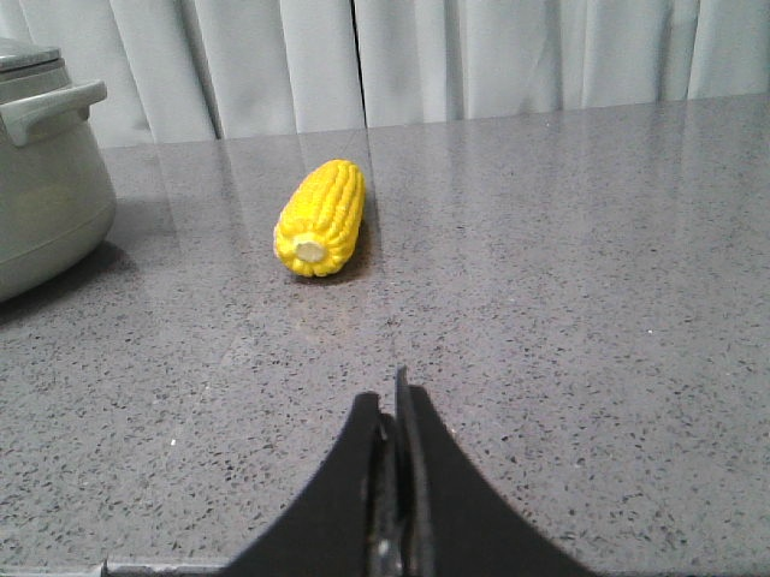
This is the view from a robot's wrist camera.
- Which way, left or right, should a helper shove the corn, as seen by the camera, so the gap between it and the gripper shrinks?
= right
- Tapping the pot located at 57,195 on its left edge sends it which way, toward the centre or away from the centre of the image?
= toward the centre
